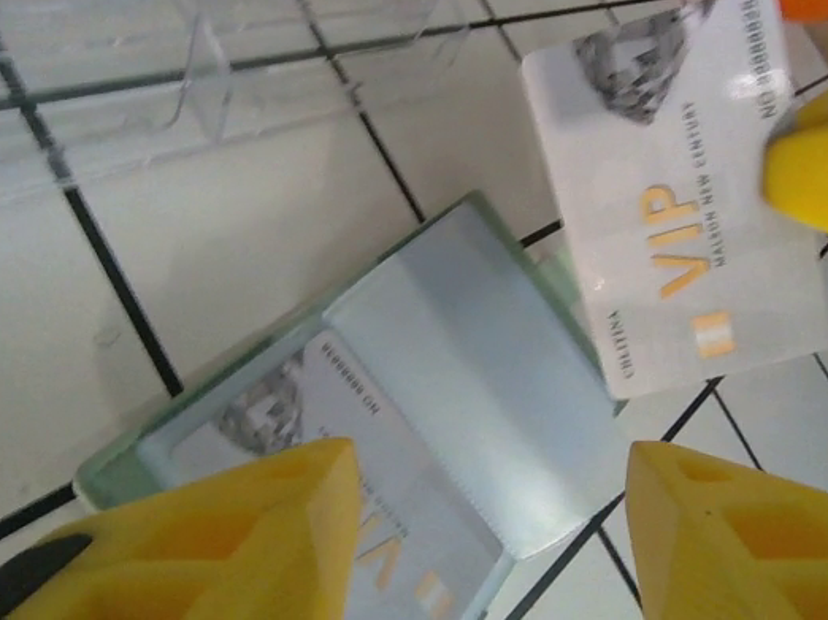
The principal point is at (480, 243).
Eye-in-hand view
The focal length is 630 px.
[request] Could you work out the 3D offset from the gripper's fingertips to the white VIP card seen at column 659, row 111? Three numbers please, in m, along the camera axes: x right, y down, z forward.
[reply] (0.037, -0.062, 0.041)
